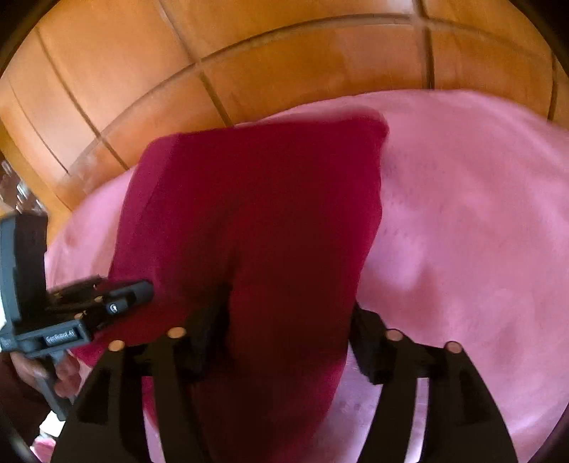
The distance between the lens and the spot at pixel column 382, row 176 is 17.7 centimetres.
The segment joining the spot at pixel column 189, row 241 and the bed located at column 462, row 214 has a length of 20.5 centimetres.
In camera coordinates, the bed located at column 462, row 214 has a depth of 13.0 centimetres.
